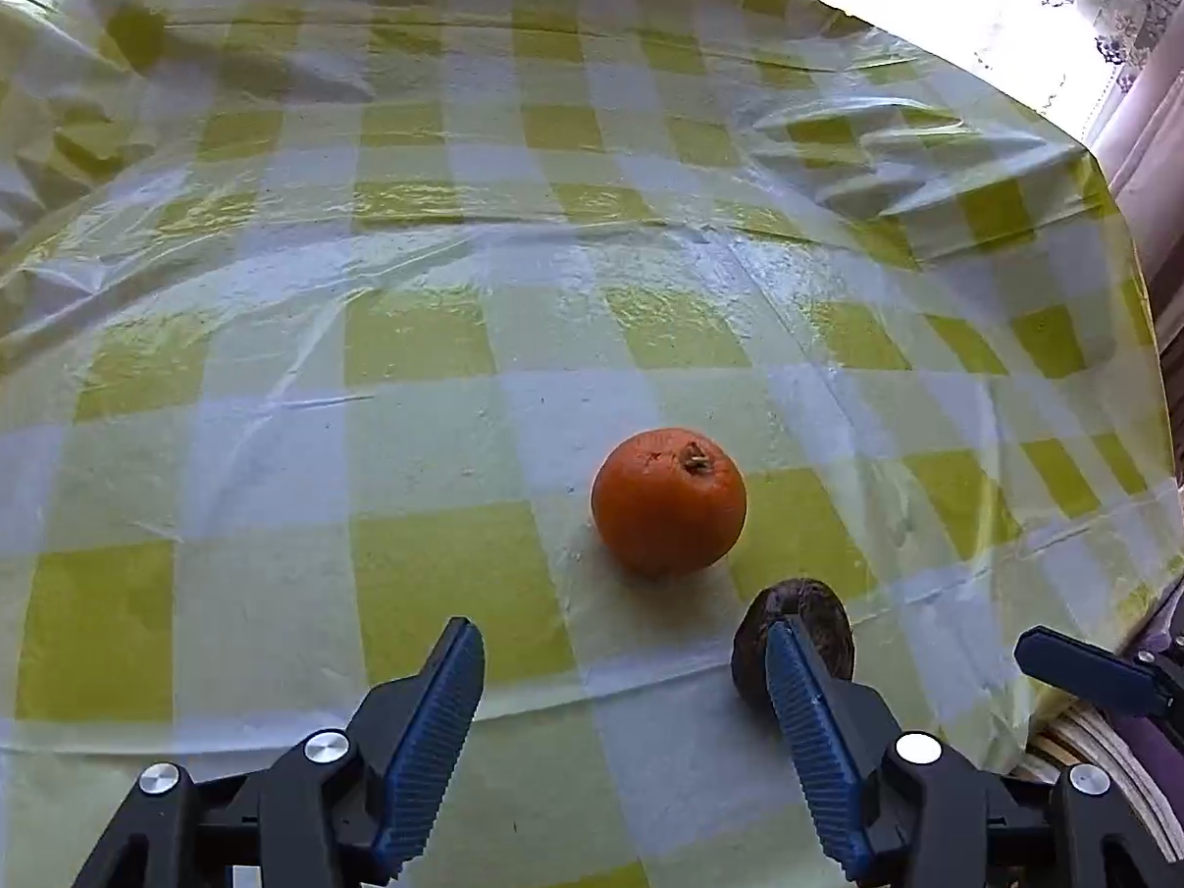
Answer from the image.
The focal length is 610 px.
Q: Would the gripper, opening to 10 centimetres, be too small for the orange at pixel (x=667, y=500)?
A: Nope.
Q: Given the location of the yellow-green checked plastic cloth at pixel (x=275, y=262), what camera-frame translation (left/right, up/down, forward/back) would bring the dark wrinkled fruit at pixel (x=809, y=599) to it? (in cm) A rough figure will do.
A: Left by 21 centimetres, up by 13 centimetres and forward by 6 centimetres.
Q: Looking through the camera, how would the orange at pixel (x=667, y=500) have to move, left/right, up/down and forward/back, to end up at the dark wrinkled fruit at pixel (x=809, y=599)? (in cm) A rough figure will do.
A: Right by 4 centimetres, down by 3 centimetres and back by 0 centimetres.
